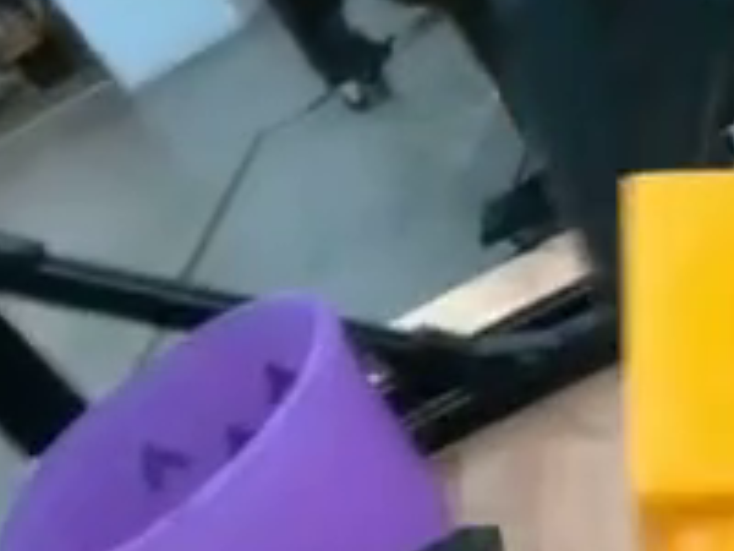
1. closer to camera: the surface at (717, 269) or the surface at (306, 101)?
the surface at (717, 269)
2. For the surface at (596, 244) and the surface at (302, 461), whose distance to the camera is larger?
the surface at (302, 461)
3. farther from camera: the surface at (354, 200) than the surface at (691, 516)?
yes
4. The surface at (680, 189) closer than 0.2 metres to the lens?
yes
